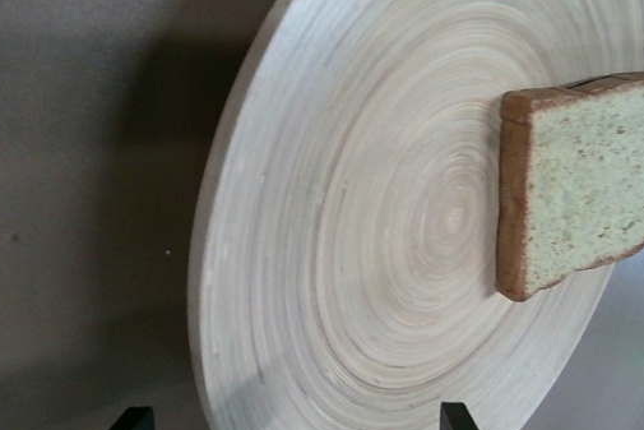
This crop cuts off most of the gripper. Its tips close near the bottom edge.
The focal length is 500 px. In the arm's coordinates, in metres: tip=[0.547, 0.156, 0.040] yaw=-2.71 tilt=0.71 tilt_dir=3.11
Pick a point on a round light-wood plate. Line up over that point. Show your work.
Round light-wood plate: at (347, 311)
Where the gripper would land: (272, 388)
Offset right in the picture: about 0.048 m
Offset up in the picture: about 0.004 m
Picture right, in the arm's axes = (cos(yaw), sin(yaw)) = (cos(-2.71), sin(-2.71)) = (-0.908, -0.418)
Picture up, in the arm's axes = (-sin(yaw), cos(yaw)) = (0.418, -0.908)
Move = offset right * picture right + offset up * picture up = 0.048 * (-0.908, -0.418) + 0.004 * (0.418, -0.908) = (-0.042, -0.024) m
Target = tip + move = (0.547, 0.156) + (-0.042, -0.024) = (0.505, 0.132) m
Distance to move = sqrt((-0.042)^2 + (-0.024)^2) = 0.048 m
Lined up before moving (within 0.02 m)? 0.048 >= 0.02, so no
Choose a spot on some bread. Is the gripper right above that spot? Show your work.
Bread: at (602, 153)
Where the gripper would land: (272, 388)
Offset right in the picture: about 0.205 m
Offset up in the picture: about 0.054 m
Picture right, in the arm's axes = (cos(yaw), sin(yaw)) = (cos(-2.71), sin(-2.71)) = (-0.908, -0.418)
Picture up, in the arm's axes = (-sin(yaw), cos(yaw)) = (0.418, -0.908)
Move = offset right * picture right + offset up * picture up = 0.205 * (-0.908, -0.418) + 0.054 * (0.418, -0.908) = (-0.164, -0.135) m
Target = tip + move = (0.547, 0.156) + (-0.164, -0.135) = (0.383, 0.021) m
Distance to move = sqrt((-0.164)^2 + (-0.135)^2) = 0.212 m
Lined up (within 0.02 m)? 0.212 >= 0.02, so no
